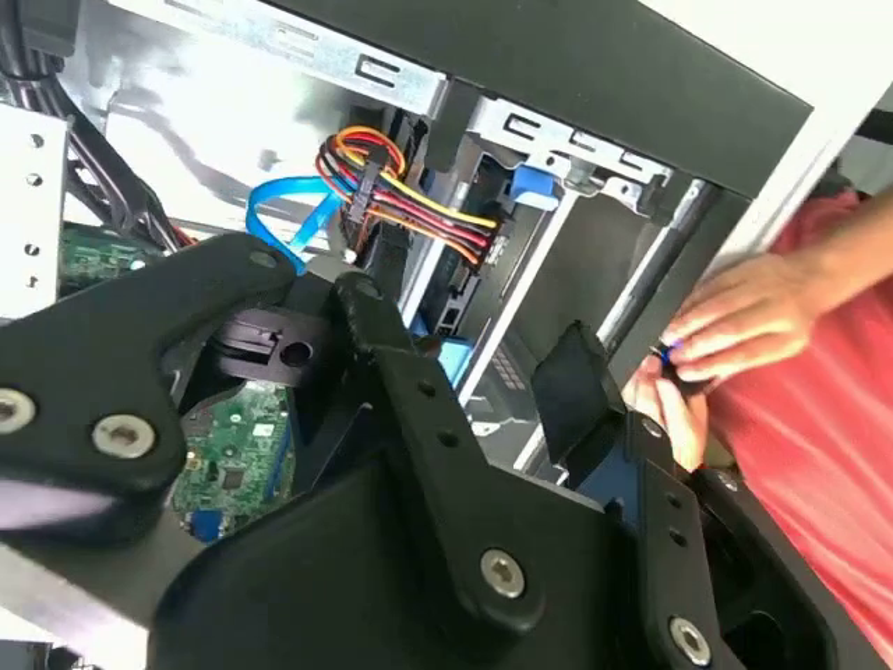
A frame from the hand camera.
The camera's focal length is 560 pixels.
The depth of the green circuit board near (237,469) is 0.421 m.
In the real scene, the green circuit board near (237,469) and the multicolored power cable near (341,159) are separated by 0.309 m, point to point.
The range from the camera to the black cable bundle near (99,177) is 0.177 m.
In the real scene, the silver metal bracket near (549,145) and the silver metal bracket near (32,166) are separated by 0.141 m, point to point.
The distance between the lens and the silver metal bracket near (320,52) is 0.136 m.
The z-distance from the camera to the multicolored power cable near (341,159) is 0.188 m.
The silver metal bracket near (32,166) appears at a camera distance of 0.136 m.
